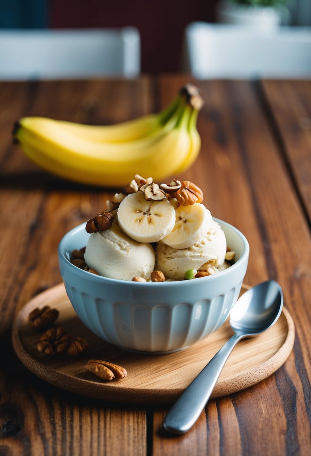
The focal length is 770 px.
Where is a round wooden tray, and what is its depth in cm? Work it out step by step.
Location: (147, 368)
Opposite edges: (14, 350), (281, 363)
Span in pixels = √((281 - 14)² + (363 - 350)²) = 267 px
Real span ≈ 16.8 cm
Distance = focal length × real span / span in pixels = 770 × 16.8 / 267 = 48.4 cm
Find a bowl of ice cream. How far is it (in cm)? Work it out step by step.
Location: (154, 270)
Opposite edges: (63, 282), (247, 257)
Span in pixels = √((247 - 63)² + (282 - 257)²) = 186 px
Real span ≈ 11.5 cm
Distance = focal length × real span / span in pixels = 770 × 11.5 / 186 = 47.6 cm
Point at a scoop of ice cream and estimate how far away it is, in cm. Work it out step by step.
Location: (192, 254)
Opposite edges: (156, 268), (226, 241)
Span in pixels = √((226 - 156)² + (268 - 241)²) = 75 px
Real span ≈ 4.7 cm
Distance = focal length × real span / span in pixels = 770 × 4.7 / 75 = 48.3 cm
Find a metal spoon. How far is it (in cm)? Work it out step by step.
Location: (242, 325)
Opposite edges: (170, 431), (275, 282)
Span in pixels = √((275 - 170)² + (431 - 282)²) = 182 px
Real span ≈ 12.0 cm
Distance = focal length × real span / span in pixels = 770 × 12.0 / 182 = 50.8 cm
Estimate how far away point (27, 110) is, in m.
1.00
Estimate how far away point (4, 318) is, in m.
0.55
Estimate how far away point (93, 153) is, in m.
0.79
